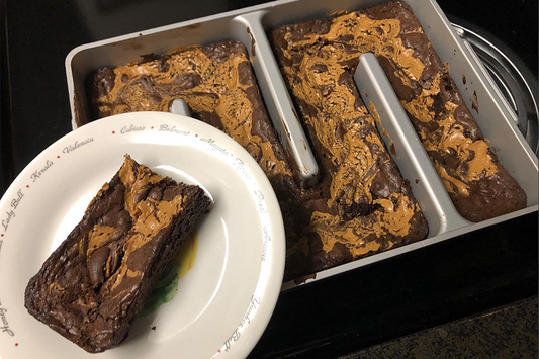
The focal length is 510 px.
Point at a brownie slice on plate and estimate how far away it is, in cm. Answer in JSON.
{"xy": [114, 256], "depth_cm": 28.6}
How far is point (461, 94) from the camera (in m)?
0.38
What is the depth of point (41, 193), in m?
0.30
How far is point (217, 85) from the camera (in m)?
0.39
